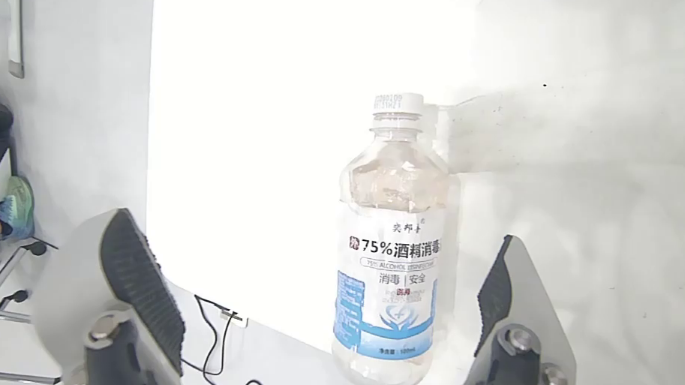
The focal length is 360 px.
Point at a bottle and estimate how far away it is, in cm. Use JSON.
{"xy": [393, 188], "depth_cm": 19.7}
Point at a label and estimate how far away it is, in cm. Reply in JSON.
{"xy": [390, 251], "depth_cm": 20.2}
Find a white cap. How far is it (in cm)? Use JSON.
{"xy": [386, 103], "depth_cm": 19.7}
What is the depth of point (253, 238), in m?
0.32
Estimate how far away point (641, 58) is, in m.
0.18
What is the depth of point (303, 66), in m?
0.27
